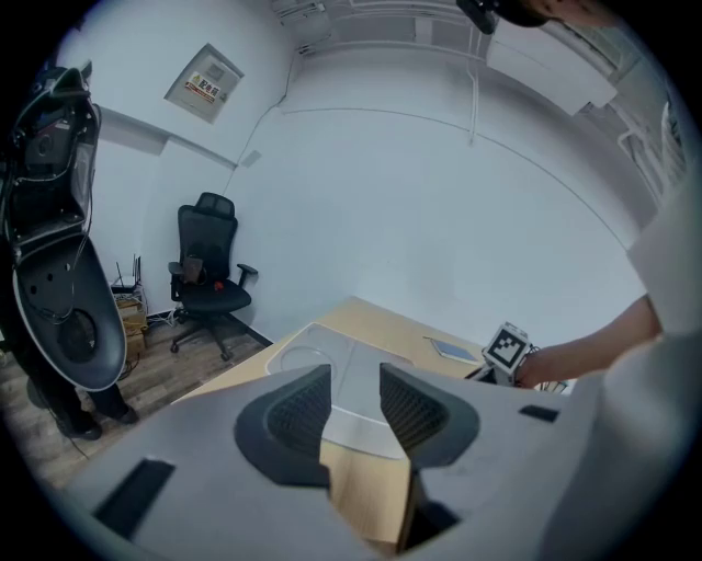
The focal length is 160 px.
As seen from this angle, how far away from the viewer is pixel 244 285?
4.426 feet

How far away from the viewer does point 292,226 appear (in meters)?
1.17

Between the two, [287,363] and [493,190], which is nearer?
[287,363]

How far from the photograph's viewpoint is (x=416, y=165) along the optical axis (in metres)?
0.91

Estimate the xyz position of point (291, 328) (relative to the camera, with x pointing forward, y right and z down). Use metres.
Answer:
(1.254, -0.496, 0.388)

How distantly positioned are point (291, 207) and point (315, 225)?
0.26m

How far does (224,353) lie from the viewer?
1.00 metres

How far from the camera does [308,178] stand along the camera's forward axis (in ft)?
3.61

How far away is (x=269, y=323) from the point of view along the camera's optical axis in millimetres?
1313

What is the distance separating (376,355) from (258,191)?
1559 mm

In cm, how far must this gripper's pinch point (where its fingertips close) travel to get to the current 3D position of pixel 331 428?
17.3

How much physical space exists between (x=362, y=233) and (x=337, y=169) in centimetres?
51.8

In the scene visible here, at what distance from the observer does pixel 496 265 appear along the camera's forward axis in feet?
2.79

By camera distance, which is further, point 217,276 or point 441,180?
point 217,276

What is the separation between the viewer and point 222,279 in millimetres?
1254

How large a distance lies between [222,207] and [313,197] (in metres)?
0.78

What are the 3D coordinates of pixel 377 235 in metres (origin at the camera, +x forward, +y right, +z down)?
(1.018, 0.157, -0.285)

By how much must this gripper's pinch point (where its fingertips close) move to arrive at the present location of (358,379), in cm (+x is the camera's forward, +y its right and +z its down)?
(14.8, 0.1, 11.8)

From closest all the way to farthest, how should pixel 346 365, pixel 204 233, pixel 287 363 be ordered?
1. pixel 287 363
2. pixel 346 365
3. pixel 204 233

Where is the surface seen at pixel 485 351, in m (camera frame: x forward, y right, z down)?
(0.241, 0.242, 0.131)

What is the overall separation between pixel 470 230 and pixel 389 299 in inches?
26.34

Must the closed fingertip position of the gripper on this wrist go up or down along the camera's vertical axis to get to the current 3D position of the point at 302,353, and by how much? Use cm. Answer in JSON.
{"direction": "down", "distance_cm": 7.6}

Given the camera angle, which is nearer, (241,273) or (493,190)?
(493,190)

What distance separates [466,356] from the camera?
25.55 inches

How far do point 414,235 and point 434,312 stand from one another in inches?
19.95

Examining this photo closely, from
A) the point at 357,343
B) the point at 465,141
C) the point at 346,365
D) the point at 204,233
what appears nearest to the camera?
the point at 346,365

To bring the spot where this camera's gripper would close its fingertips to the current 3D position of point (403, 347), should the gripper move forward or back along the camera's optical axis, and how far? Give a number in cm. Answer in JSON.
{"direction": "forward", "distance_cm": 48.9}
